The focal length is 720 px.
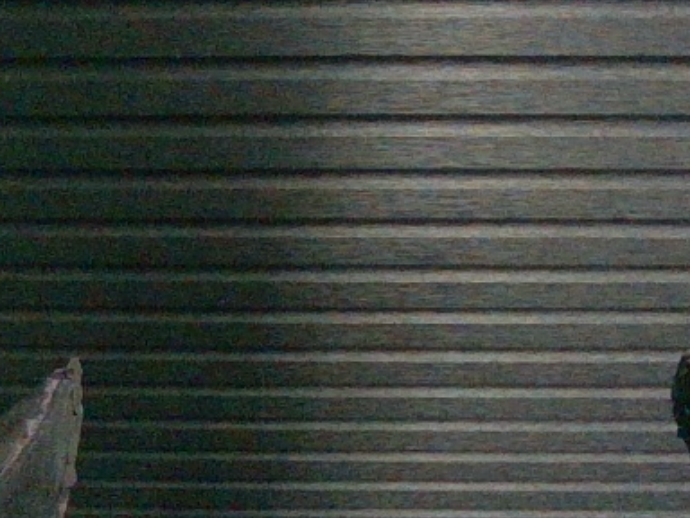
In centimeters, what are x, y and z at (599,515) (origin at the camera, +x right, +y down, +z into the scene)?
(13.7, 13.9, 41.1)

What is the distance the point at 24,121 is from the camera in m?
0.270

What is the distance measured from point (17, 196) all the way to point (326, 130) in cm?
12.8

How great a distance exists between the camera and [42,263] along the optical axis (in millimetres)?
306

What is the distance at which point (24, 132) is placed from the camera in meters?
0.272

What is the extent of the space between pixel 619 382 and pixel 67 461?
0.310m

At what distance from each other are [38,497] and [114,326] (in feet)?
0.822

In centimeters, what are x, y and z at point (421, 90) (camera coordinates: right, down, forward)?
(2.8, -6.2, 26.8)

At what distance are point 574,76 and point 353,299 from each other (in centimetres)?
12.9

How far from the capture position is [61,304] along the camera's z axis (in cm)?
31.9

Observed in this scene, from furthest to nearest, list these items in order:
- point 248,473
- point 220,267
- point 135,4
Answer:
point 248,473
point 220,267
point 135,4

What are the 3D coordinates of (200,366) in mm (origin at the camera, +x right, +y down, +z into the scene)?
(-68, 50, 343)

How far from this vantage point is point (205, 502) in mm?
401

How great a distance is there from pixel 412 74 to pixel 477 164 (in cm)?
4.6

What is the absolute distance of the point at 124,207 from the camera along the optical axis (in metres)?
0.291

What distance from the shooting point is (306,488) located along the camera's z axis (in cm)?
39.6

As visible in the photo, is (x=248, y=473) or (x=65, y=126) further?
(x=248, y=473)

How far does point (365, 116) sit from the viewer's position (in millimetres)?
275

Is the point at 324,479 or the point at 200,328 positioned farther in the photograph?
the point at 324,479

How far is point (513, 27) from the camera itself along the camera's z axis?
256mm

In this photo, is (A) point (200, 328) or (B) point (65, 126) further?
(A) point (200, 328)

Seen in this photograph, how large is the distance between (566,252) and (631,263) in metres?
0.029

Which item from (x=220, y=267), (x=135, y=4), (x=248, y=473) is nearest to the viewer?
(x=135, y=4)
